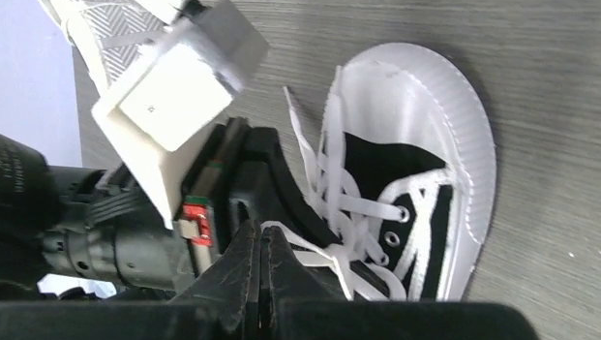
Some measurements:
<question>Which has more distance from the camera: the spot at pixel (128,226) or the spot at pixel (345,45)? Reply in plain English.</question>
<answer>The spot at pixel (345,45) is more distant.</answer>
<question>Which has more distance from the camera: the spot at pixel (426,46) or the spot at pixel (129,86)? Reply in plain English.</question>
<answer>The spot at pixel (426,46) is more distant.</answer>
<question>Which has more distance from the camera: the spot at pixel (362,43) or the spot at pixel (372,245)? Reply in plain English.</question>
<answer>The spot at pixel (362,43) is more distant.</answer>
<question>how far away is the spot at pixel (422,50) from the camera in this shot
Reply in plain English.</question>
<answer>I'd estimate 219 mm.</answer>
